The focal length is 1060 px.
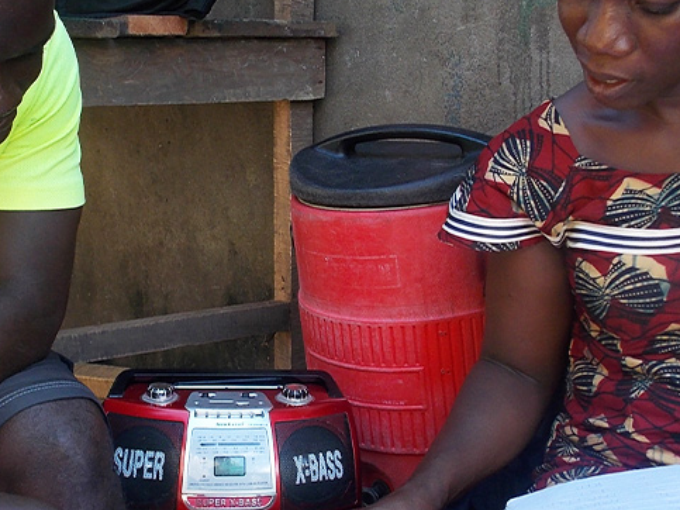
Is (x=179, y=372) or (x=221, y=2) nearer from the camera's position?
(x=179, y=372)

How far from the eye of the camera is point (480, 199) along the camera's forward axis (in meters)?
1.56

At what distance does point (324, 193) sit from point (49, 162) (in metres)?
0.57

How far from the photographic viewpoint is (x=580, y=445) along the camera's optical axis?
1531 mm

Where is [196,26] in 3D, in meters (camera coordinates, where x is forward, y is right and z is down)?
(2.68, -0.37, -0.58)

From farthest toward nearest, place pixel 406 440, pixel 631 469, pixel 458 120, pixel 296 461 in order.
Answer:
1. pixel 458 120
2. pixel 406 440
3. pixel 296 461
4. pixel 631 469

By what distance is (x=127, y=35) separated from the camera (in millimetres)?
2590

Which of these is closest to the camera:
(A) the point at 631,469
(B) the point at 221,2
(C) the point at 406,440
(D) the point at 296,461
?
(A) the point at 631,469

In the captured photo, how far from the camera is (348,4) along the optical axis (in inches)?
115

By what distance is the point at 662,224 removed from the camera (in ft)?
4.70

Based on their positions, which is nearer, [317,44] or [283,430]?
[283,430]

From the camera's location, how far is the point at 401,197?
1956 mm

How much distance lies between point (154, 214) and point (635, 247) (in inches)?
114

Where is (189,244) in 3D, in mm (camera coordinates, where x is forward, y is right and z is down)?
(3931, -563, -39)

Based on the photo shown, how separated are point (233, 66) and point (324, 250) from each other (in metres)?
0.94

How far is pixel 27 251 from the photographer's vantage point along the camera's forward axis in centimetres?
159

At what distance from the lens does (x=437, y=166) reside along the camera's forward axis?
2.06m

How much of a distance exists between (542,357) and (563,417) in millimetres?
96

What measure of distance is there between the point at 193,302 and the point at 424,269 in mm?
2104

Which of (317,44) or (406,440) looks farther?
(317,44)

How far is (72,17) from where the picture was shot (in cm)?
251

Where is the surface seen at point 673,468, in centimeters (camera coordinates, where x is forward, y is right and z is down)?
(125, 39, 25)

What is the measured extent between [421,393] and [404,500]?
0.65m
